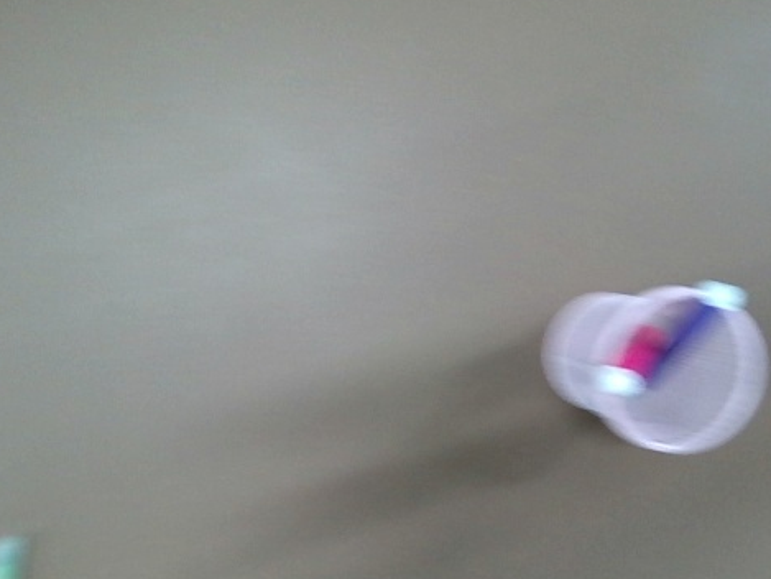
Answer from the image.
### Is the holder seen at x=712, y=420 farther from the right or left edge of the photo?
left

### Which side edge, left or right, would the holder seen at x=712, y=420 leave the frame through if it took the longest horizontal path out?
left

